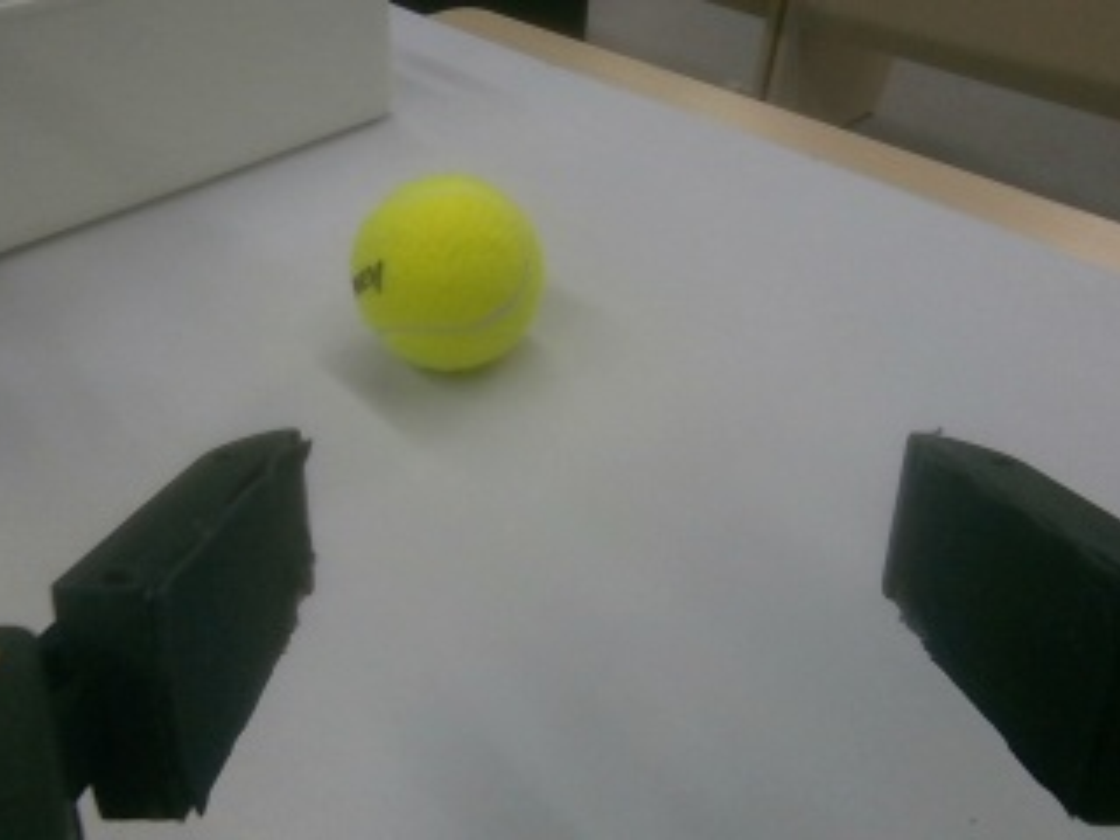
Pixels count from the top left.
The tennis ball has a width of 63 mm.
